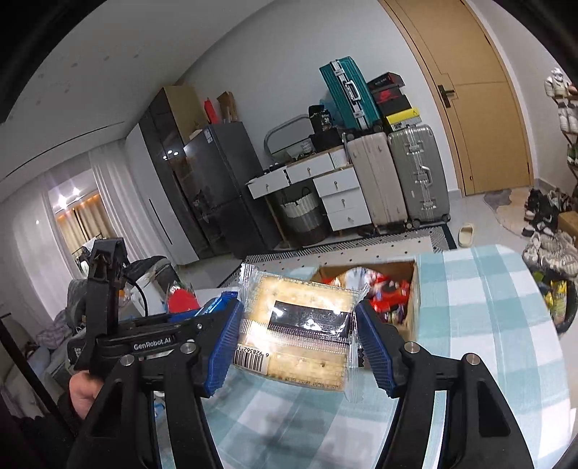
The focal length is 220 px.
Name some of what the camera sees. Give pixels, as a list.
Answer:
- clear plastic cracker packet (300, 325)

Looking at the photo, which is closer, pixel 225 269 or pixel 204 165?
pixel 204 165

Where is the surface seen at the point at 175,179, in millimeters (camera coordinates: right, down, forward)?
(-1551, -876, 2399)

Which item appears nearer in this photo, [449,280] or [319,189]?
[449,280]

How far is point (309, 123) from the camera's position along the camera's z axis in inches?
74.52

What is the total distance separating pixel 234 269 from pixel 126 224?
79.25 inches

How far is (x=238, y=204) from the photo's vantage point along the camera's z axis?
2141 mm

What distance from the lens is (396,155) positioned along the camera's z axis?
1381 mm

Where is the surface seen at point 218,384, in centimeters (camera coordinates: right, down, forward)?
(-3.0, 5.1, 6.8)

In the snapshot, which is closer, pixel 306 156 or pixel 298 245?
pixel 306 156

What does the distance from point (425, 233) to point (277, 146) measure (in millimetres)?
1658

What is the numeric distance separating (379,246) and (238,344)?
5.156 feet

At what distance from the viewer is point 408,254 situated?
1.308 metres

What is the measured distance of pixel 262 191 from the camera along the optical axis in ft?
6.416

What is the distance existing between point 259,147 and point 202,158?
0.649 metres

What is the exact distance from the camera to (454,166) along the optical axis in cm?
161.0

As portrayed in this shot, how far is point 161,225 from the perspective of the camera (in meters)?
2.905

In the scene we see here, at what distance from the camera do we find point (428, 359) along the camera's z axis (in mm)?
63
